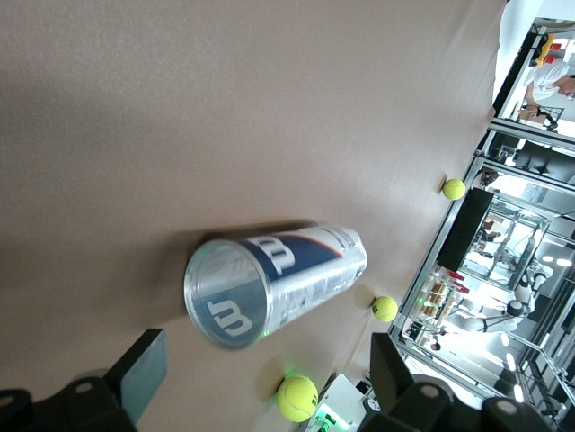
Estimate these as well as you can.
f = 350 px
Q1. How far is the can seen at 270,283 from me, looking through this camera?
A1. around 23.8 centimetres

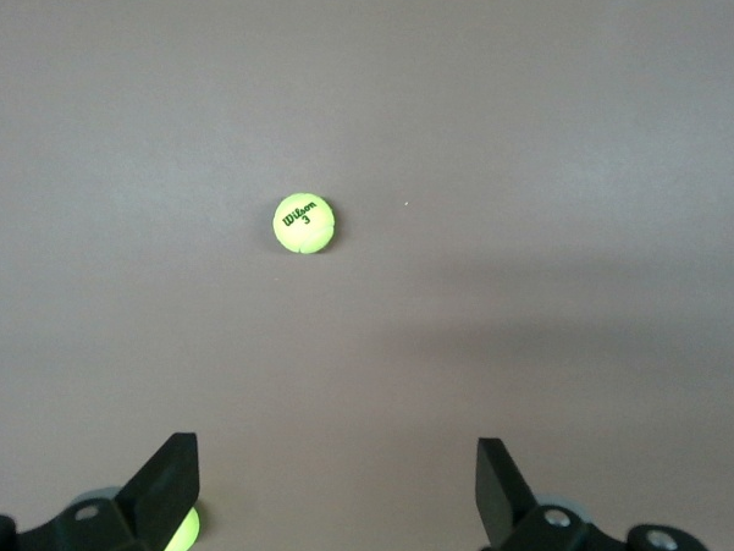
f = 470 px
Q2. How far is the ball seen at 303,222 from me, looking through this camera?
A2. around 51.8 centimetres

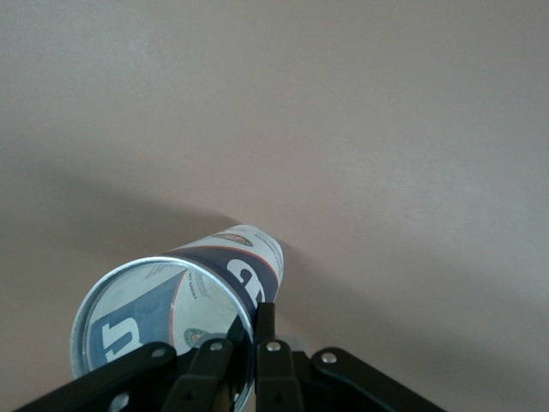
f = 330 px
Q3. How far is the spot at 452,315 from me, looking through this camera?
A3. around 39.8 centimetres

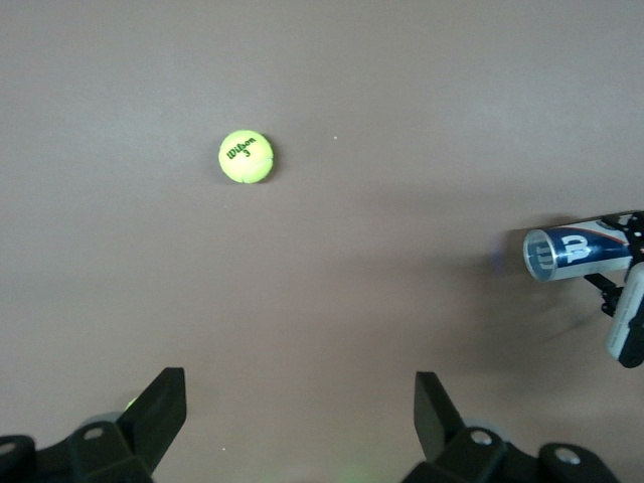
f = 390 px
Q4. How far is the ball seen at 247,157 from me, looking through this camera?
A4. around 48.7 centimetres

